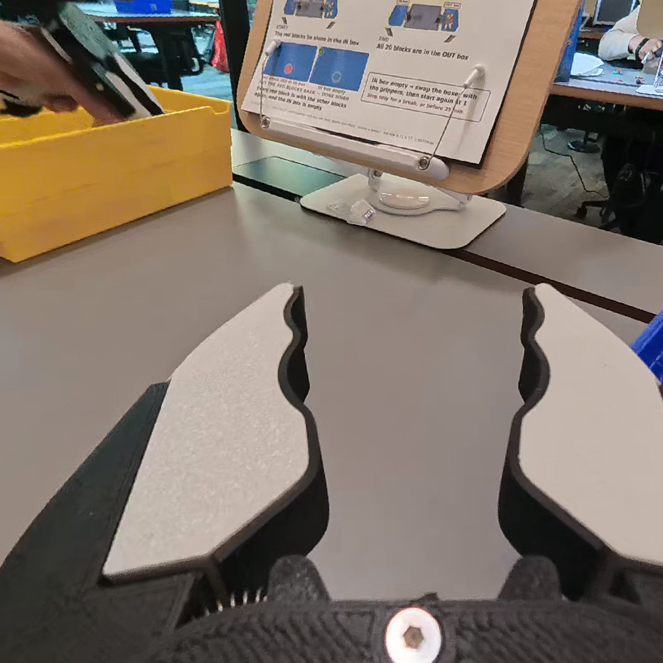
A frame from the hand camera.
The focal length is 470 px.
Q1. How far away does the grey table at pixel (38, 359) sit from the point where this was shot?
A1. 371 millimeters

Q2. How far away does the wooden document stand at pixel (551, 15) sit from the point where this was shot?
A2. 335 millimeters

Q3. How far away does the yellow box at pixel (100, 172) sit from the point where this was shot?
A3. 502 millimeters

Q4. How far away does the spot at pixel (182, 401) sit from the point where this was shot?
A4. 92 millimeters

Q5. How far away does the spot at pixel (28, 147) sit from the point where this was shot?
A5. 445 millimeters

